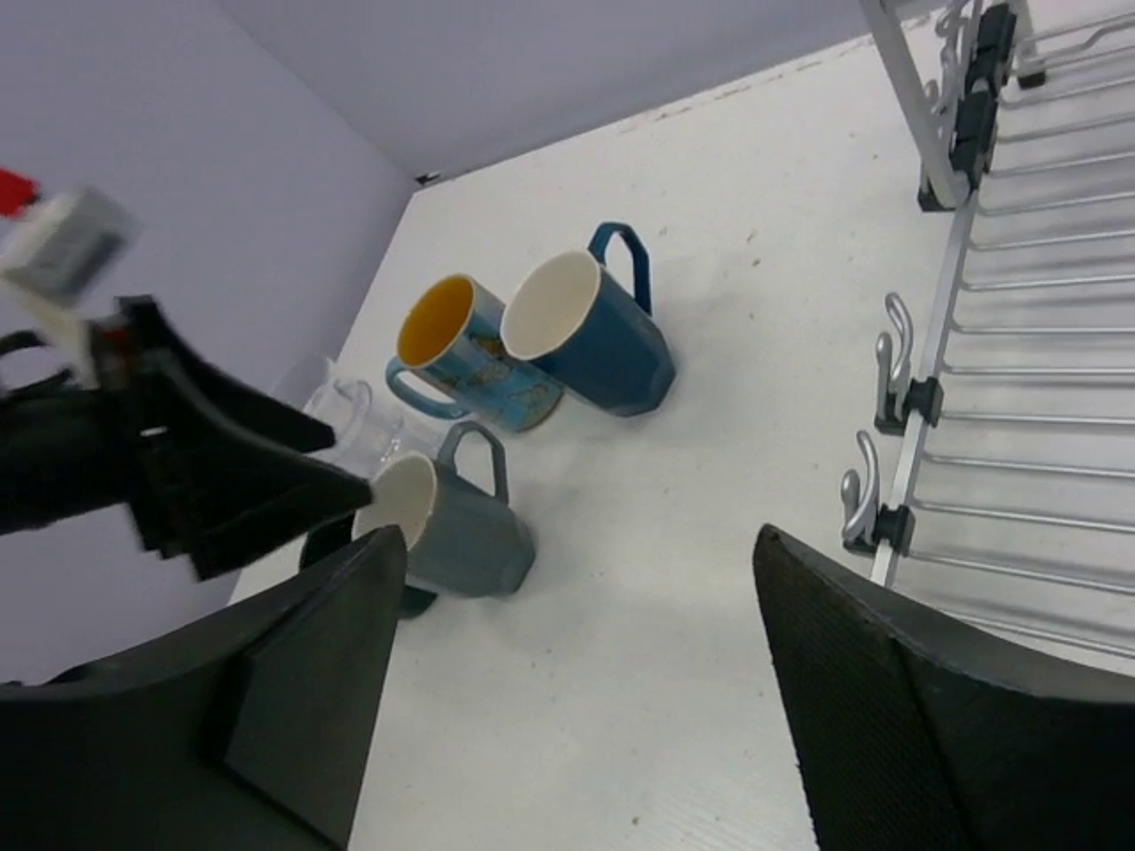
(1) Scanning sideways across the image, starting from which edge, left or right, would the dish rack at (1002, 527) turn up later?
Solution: Left
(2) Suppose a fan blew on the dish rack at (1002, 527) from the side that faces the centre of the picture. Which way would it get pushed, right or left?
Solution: Right
